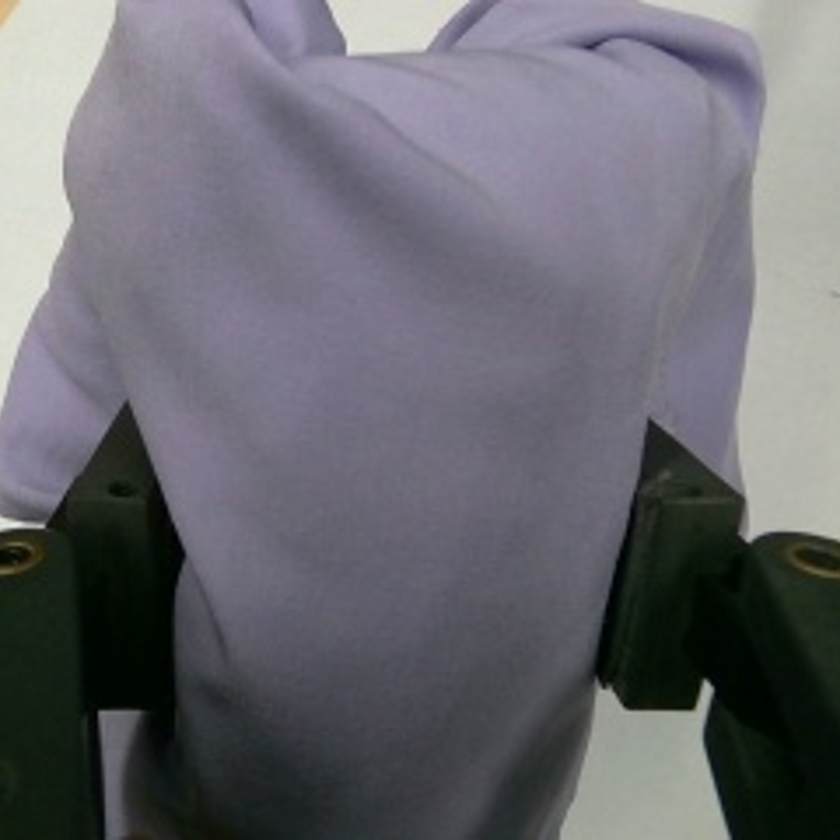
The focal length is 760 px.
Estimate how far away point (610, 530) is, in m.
0.077
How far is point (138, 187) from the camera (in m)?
0.073
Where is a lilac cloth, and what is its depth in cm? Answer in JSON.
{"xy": [397, 351], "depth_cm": 6.9}
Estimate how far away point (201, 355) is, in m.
0.073
